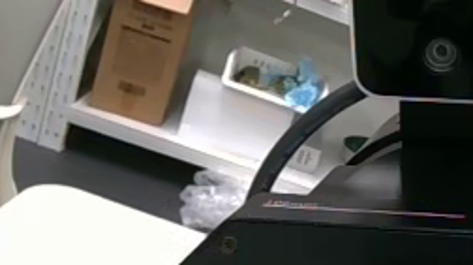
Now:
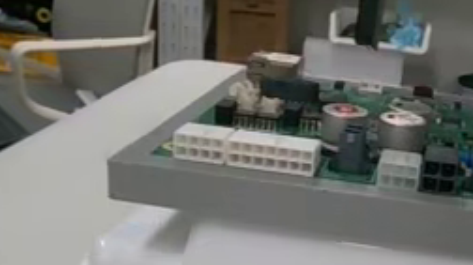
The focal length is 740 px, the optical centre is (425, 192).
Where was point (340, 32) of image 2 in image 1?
[235, 74]
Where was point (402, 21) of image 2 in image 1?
[301, 78]
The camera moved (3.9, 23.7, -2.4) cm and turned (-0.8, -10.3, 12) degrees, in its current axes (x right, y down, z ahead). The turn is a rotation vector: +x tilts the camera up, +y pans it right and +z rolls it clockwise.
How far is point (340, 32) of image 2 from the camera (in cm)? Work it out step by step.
Match in image 1: (235, 74)
Lens distortion: small
With the camera's turn undone = (235, 74) rotated by (0.8, 10.3, -12) degrees = (350, 95)
Parallax in y = 95 - 32 = 63 px
Pixels from centre = 95 - 192 = -97 px
Depth = (focal length * move down - pixels from centre * move ahead) / parallax = (740 * 23.7 - (-97) * (-2.4)) / 63 = (17538 - 232.8) / 63 = 17305.2 / 63 = 274.7 cm
